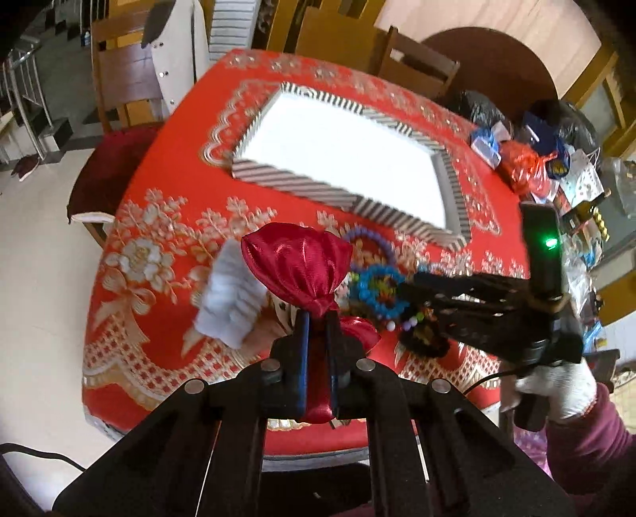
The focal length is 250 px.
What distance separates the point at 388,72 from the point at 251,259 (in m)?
1.099

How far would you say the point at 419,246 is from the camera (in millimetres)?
310

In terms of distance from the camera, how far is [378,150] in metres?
0.371

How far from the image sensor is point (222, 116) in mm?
315

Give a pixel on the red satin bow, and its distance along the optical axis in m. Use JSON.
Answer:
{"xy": [298, 271], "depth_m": 0.124}

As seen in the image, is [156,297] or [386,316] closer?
[156,297]

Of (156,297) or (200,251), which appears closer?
(156,297)

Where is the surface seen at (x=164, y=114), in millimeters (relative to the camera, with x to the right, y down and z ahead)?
(-611, -590, 726)

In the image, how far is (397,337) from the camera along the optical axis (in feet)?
0.801

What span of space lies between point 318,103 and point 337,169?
0.526ft

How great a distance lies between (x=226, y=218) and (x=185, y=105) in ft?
0.845

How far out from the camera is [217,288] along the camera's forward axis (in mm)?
178

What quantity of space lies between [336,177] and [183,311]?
0.245 m

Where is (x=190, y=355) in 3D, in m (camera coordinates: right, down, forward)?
(-0.108, 0.083, 0.182)

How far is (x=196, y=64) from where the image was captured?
56.6 cm

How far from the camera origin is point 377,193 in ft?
1.063

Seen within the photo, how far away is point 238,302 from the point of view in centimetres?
18.2

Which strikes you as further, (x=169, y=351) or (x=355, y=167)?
(x=355, y=167)
